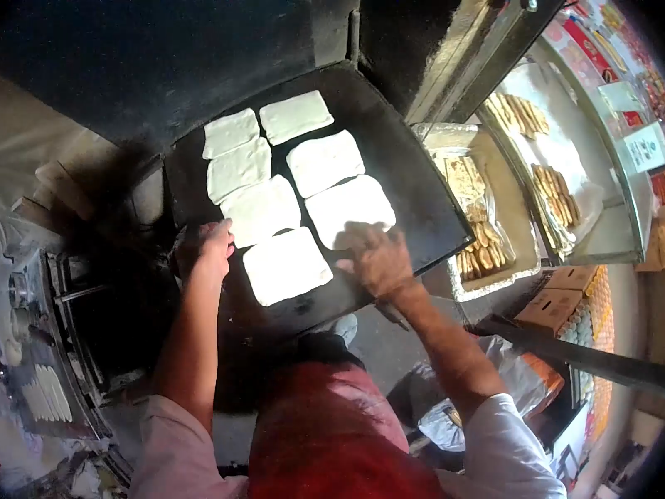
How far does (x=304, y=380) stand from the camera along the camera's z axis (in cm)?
58.2

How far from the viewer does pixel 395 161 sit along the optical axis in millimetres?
538

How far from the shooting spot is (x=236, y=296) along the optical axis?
0.506 metres

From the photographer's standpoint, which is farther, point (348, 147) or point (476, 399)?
point (348, 147)

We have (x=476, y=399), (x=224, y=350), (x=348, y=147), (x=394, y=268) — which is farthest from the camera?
(x=348, y=147)

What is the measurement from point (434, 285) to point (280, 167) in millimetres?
1606

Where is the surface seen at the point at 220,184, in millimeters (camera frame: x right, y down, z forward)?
(-256, -151, 536)

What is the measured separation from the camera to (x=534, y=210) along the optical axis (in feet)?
2.194

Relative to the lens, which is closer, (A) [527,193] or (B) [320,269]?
(B) [320,269]

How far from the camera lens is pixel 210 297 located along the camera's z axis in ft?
1.113

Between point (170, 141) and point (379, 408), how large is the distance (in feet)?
2.932

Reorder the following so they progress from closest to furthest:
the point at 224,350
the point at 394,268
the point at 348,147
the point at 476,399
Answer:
the point at 476,399
the point at 394,268
the point at 224,350
the point at 348,147

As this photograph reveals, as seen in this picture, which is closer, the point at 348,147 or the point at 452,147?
the point at 348,147

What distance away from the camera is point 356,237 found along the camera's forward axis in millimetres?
483

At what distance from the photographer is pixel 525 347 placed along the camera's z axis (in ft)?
2.604

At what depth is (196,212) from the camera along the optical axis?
1.769ft

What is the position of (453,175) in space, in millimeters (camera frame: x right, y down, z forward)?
(459, -277, 855)

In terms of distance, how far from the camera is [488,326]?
3.786ft

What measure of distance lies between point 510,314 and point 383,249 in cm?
119.6

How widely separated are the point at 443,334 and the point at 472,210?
2.593ft

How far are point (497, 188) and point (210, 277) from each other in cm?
102.4

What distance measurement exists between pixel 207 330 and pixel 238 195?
0.319 m

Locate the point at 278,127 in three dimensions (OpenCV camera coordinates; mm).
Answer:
(-124, -293, 555)
